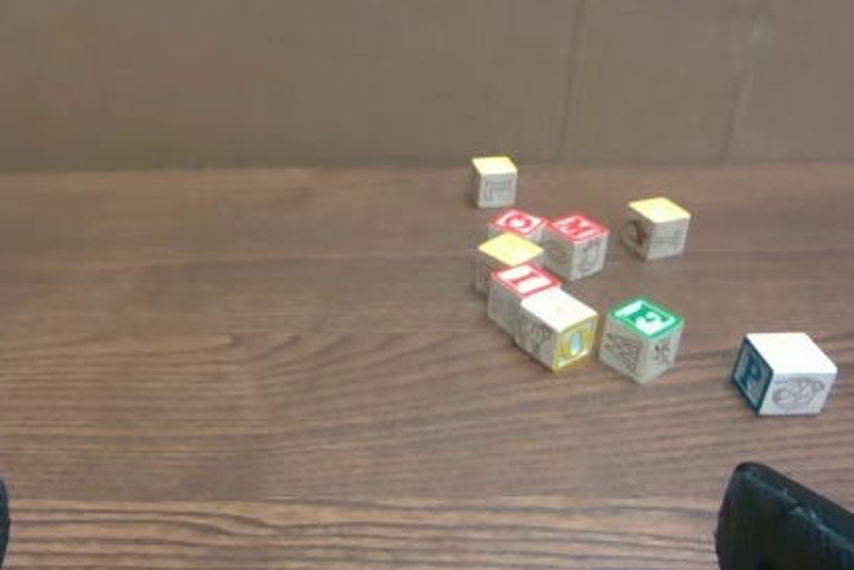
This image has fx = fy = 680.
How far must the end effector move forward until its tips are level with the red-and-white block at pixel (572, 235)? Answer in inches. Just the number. 12.8
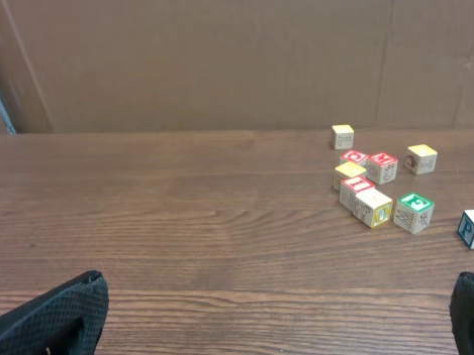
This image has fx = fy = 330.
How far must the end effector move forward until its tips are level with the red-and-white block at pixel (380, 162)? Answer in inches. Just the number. 12.8
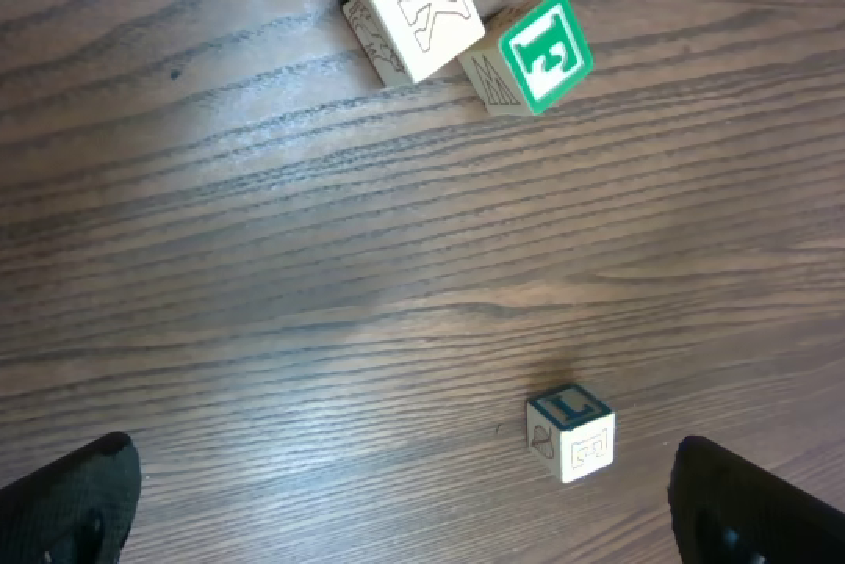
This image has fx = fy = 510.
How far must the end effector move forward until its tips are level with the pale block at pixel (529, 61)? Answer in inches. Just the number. 4.4
